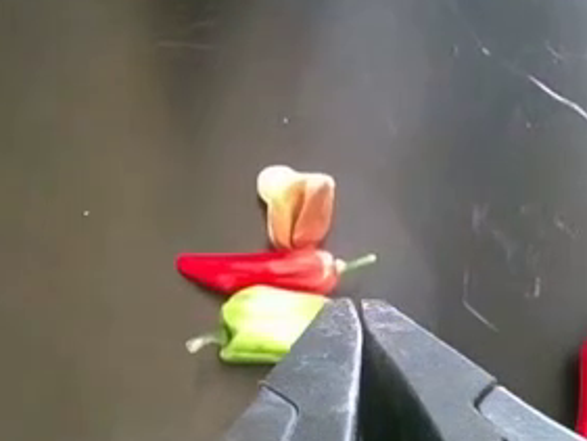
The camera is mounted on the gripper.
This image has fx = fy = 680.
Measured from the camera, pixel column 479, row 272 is 24.5 cm away.
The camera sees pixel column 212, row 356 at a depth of 22.6 cm.
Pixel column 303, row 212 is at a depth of 22.8 cm.
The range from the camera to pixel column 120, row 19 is 28.5 cm.
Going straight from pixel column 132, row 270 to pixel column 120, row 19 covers 11.3 cm.
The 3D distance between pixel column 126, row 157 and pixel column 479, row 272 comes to 13.8 cm.
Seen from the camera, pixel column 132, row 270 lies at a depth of 23.8 cm.
